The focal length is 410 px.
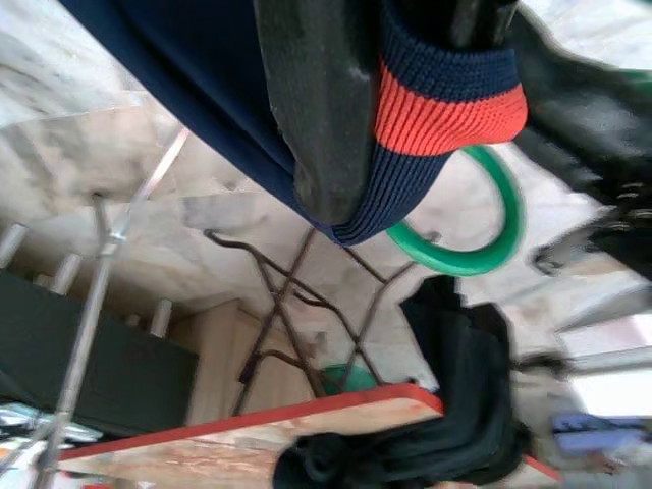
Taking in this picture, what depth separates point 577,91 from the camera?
152mm

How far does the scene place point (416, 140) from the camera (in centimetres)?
6.4

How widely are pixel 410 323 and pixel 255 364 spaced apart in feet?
1.539

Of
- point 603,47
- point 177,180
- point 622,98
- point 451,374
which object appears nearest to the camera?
point 622,98

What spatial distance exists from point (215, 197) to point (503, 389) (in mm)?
876

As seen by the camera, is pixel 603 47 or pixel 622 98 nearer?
pixel 622 98

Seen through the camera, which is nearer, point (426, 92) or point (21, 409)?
point (426, 92)

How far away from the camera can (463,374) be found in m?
0.565

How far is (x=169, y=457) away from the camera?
0.783 m

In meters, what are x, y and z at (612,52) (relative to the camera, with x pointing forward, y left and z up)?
(0.862, -0.613, 0.425)

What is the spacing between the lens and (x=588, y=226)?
6.73 inches

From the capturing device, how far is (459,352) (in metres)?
0.565

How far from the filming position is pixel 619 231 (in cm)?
15.8

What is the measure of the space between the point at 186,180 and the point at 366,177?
3.667ft

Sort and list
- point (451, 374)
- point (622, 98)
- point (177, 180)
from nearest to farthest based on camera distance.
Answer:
1. point (622, 98)
2. point (451, 374)
3. point (177, 180)

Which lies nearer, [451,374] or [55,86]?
[451,374]

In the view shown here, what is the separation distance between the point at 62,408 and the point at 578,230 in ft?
2.898

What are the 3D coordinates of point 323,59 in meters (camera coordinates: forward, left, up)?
(0.067, 0.000, 0.032)

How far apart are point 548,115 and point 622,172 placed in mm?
37

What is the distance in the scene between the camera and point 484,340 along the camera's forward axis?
622 millimetres

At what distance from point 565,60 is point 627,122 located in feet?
0.107

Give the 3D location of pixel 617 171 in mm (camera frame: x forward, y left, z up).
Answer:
(159, -115, 32)

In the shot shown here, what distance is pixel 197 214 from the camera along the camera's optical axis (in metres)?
1.207
